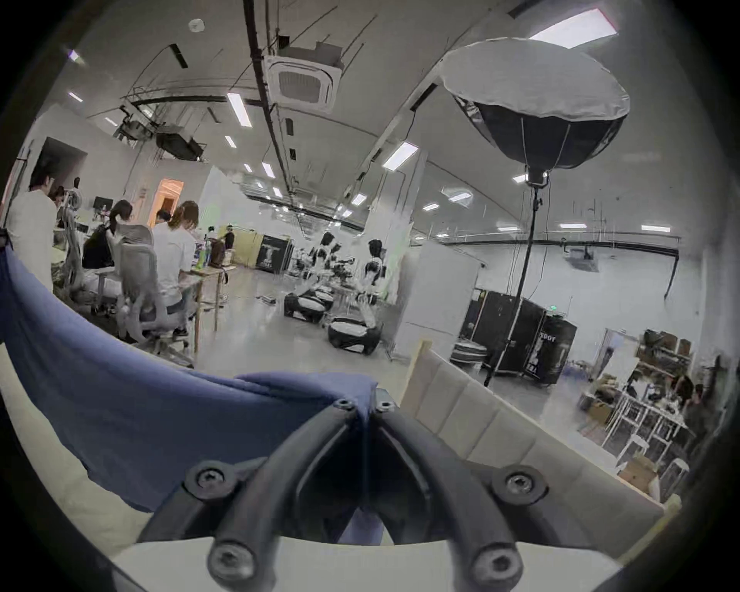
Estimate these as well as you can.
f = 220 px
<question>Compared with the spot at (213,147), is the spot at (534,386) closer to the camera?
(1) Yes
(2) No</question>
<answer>1</answer>
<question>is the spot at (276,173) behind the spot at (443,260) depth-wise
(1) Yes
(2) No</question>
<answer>1</answer>
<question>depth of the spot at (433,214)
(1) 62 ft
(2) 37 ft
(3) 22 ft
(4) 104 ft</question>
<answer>3</answer>
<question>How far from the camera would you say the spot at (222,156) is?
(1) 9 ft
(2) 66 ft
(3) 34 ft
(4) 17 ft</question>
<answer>4</answer>
